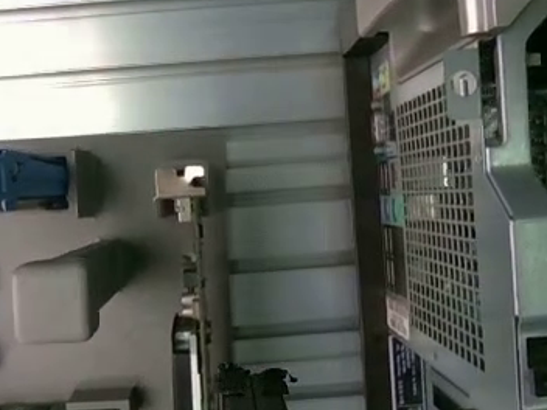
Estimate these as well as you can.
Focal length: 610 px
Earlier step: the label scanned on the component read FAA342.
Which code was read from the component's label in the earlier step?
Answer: FAA342
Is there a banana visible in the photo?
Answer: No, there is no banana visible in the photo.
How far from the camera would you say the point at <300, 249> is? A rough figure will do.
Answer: around 369 mm
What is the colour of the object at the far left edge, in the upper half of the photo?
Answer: The object is blue.
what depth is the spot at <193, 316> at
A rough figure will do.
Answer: around 283 mm
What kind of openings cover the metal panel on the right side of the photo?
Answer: A grid of small holes
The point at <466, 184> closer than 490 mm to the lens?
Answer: yes
